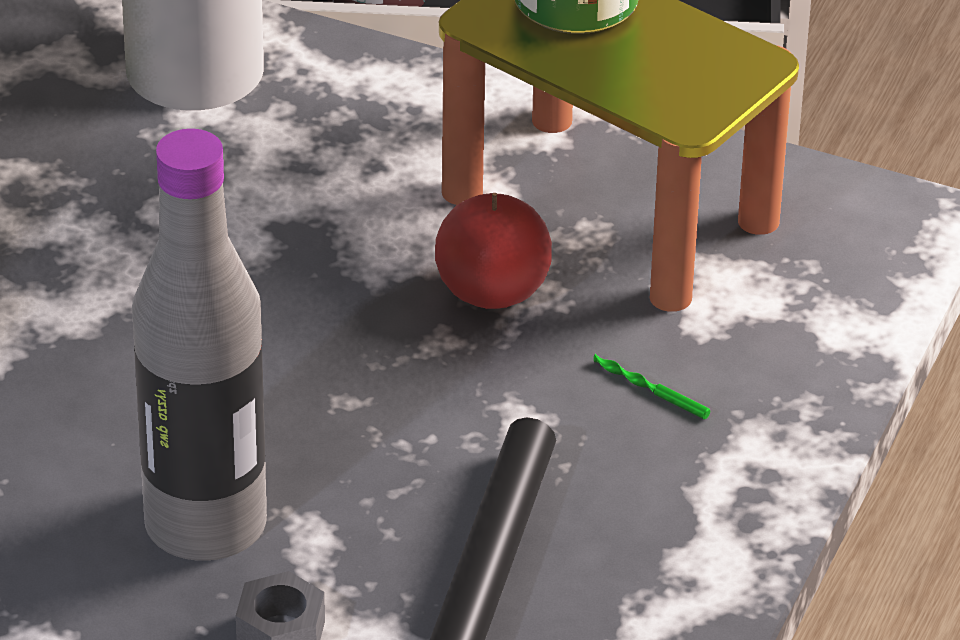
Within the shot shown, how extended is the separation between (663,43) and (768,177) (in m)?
0.095

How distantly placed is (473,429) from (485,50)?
0.202 meters

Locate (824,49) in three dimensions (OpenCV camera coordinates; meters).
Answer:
(0.329, -0.259, 3.717)

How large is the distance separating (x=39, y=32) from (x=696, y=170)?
0.436 m

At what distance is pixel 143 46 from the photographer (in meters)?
2.134

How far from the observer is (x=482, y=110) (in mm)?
2058

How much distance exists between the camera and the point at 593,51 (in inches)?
79.28

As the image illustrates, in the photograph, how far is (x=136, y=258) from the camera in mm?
2055

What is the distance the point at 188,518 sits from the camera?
6.126 feet

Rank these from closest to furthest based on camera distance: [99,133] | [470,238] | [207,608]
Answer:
[207,608]
[470,238]
[99,133]

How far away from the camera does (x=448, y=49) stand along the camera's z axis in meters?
2.028

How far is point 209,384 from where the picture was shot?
1810 millimetres

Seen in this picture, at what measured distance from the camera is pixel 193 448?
183.6 cm

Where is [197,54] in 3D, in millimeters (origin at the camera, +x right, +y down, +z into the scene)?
(-154, -145, 2126)

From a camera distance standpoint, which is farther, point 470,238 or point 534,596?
point 470,238

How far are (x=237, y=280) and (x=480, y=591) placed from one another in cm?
18.9

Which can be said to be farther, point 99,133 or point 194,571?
point 99,133
